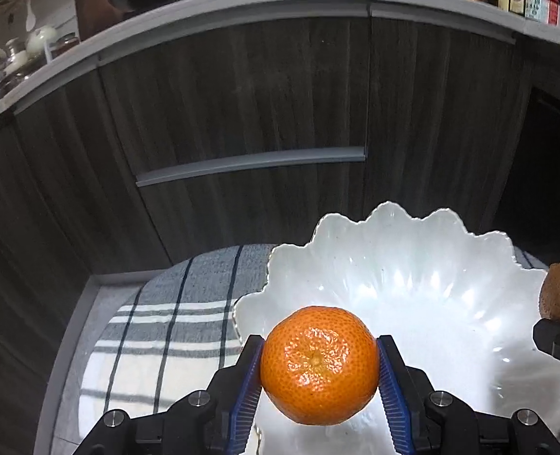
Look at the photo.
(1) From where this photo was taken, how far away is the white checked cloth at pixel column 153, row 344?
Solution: 28 centimeters
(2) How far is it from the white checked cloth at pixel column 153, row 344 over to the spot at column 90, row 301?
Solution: 92 centimeters
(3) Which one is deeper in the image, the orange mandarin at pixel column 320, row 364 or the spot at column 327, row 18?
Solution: the spot at column 327, row 18
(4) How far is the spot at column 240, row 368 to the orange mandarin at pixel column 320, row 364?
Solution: 3 centimeters
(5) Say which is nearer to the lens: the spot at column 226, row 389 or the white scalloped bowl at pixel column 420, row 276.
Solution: the spot at column 226, row 389
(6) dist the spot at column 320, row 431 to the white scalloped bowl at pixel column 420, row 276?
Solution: 18 centimeters
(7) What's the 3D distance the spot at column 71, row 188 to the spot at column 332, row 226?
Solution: 82 centimeters
